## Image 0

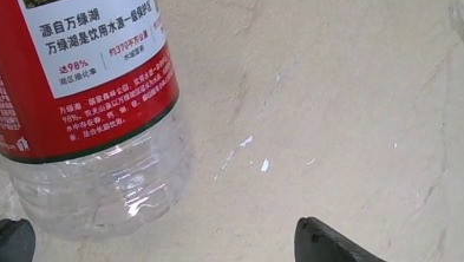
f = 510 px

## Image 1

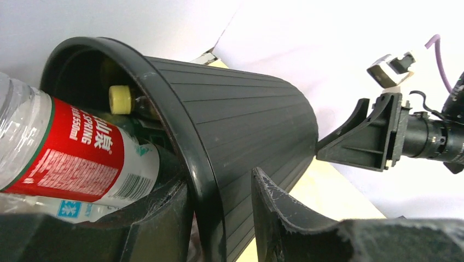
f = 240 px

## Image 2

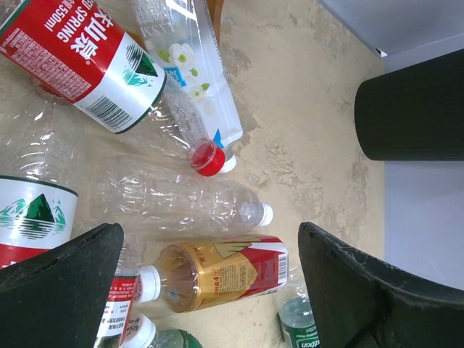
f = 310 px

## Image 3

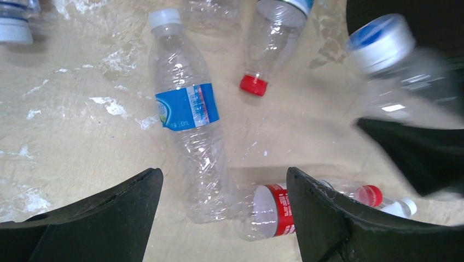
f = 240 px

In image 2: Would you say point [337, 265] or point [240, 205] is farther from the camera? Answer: point [240, 205]
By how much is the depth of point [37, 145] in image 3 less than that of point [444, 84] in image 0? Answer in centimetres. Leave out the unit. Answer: 14.2
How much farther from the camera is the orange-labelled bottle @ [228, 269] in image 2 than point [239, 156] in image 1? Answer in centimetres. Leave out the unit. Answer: 15.1
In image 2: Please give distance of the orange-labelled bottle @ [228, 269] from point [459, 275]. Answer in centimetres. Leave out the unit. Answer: 63.2
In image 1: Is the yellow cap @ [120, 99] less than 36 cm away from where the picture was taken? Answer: Yes
